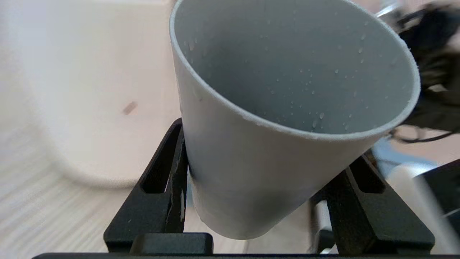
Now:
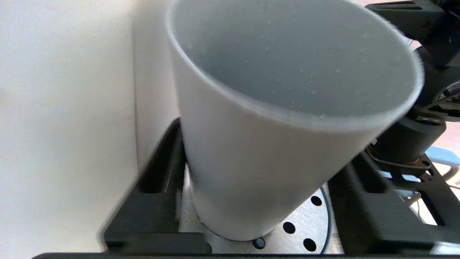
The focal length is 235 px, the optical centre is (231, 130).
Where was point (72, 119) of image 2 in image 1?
[150, 121]
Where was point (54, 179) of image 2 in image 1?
[141, 143]
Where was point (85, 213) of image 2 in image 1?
[147, 161]
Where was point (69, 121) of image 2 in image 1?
[149, 121]
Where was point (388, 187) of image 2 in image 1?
on the gripper
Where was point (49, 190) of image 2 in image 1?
[138, 148]
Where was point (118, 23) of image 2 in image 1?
[167, 92]
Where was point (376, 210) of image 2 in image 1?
on the gripper
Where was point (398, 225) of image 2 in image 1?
on the gripper
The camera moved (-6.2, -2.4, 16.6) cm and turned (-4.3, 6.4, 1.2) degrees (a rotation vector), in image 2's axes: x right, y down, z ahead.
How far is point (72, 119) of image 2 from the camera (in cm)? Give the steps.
Same point in image 1: (150, 121)
Lens distortion: small
With the camera's turn undone = (150, 121) rotated by (4.3, -6.4, -1.2) degrees = (118, 104)
Parallax in x = 118 - 72 = 46 px
Pixels from centre = 118 - 231 = -113 px
Depth = (focal length * move right - pixels from centre * move ahead) / parallax = (235 * (-6.2) - (-113) * 16.6) / 46 = (-1457 - (-1875.8)) / 46 = 418.8 / 46 = 9.1 cm
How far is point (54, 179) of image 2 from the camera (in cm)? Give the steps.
Same point in image 1: (141, 143)
Lens distortion: small
With the camera's turn undone = (141, 143) rotated by (4.3, -6.4, -1.2) degrees = (110, 128)
Parallax in x = 110 - 54 = 56 px
Pixels from centre = 110 - 231 = -121 px
Depth = (focal length * move right - pixels from centre * move ahead) / parallax = (235 * (-6.2) - (-121) * 16.6) / 56 = (-1457 - (-2008.6)) / 56 = 551.6 / 56 = 9.8 cm
